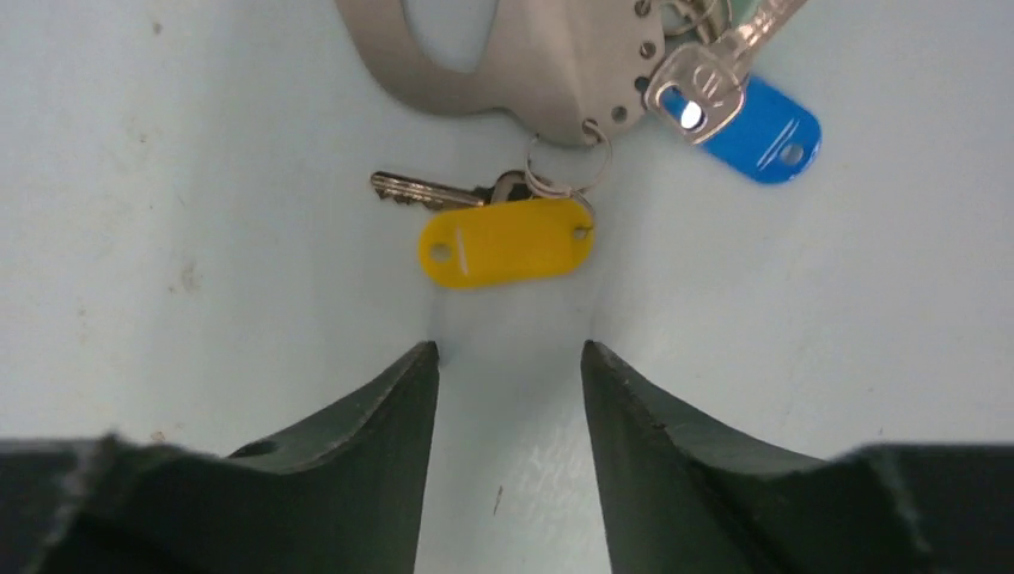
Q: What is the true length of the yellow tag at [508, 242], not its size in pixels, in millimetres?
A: 49mm.
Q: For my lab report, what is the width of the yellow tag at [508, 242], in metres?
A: 0.022m.
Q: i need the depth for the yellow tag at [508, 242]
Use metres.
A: 0.144m.
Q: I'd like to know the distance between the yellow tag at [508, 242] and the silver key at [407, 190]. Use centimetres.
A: 3.2cm.
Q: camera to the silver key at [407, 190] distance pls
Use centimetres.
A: 14.3cm.
